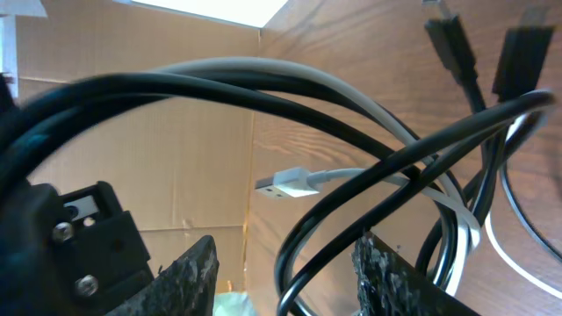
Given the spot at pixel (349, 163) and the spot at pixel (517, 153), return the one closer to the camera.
The spot at pixel (517, 153) is in front.
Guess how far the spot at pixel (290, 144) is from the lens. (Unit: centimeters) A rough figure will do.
Depth: 61 centimeters.
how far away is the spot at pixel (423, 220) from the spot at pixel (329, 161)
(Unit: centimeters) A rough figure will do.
19 centimeters
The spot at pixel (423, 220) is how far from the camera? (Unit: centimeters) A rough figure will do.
The depth is 29 centimeters.
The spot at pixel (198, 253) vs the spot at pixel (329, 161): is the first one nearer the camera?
yes
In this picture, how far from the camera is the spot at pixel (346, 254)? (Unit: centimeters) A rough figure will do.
Its depth is about 41 centimeters.
